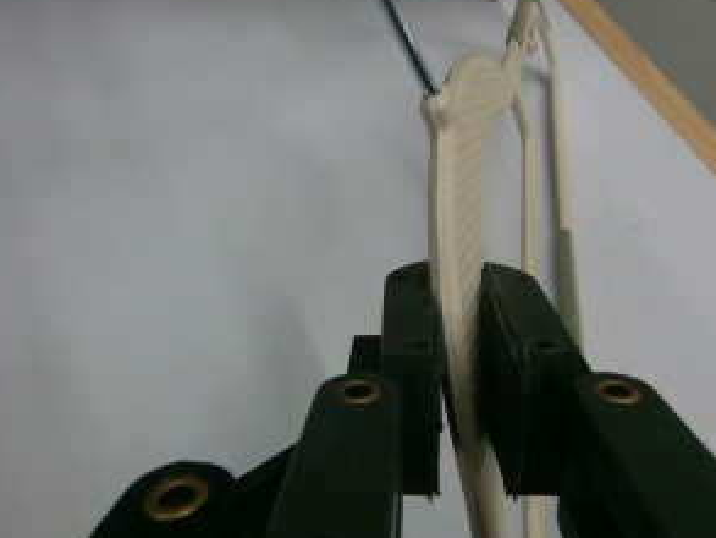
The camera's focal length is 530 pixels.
Looking at this photo, what's the depth of the surface at x=196, y=52?
It's about 22.9 cm away.
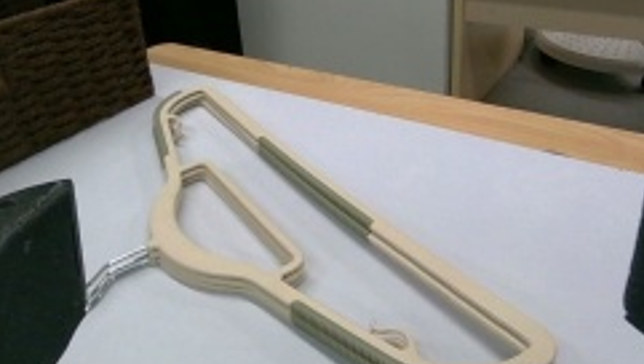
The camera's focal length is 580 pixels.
Looking at this photo, what's the depth of the white bench at x=565, y=231?
It's about 37.0 cm away.
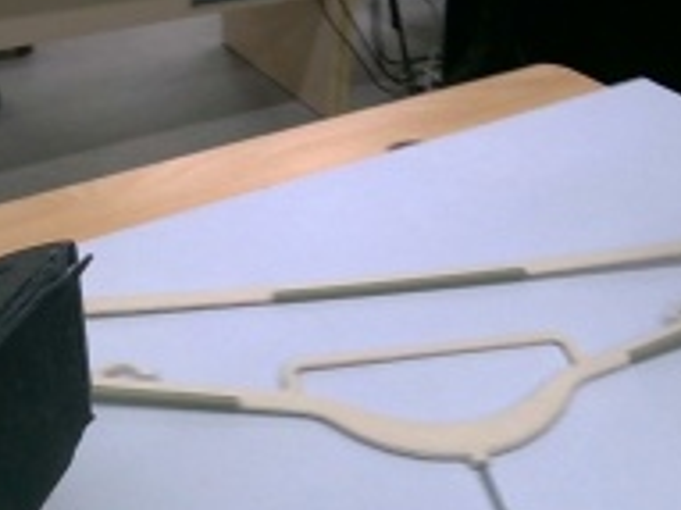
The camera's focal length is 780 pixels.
Looking at this photo, what's the depth of the surface at x=504, y=115?
It's about 66.9 cm away.
